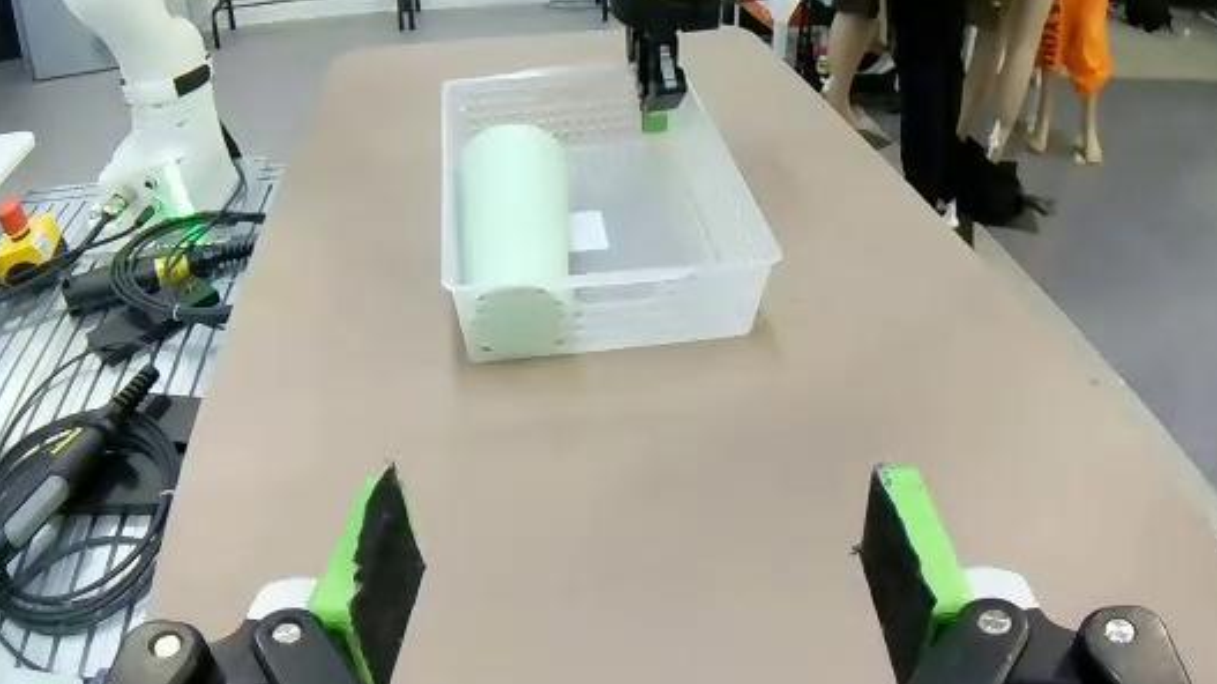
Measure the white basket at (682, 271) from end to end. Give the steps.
Physical size ≈ 20.8 cm
Edges: (443, 222), (749, 195)
Size in pixels = √((749 - 443)² + (222 - 195)²) = 307 px
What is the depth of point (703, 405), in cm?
50.9
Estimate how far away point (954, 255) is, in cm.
65.5
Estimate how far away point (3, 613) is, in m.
0.463
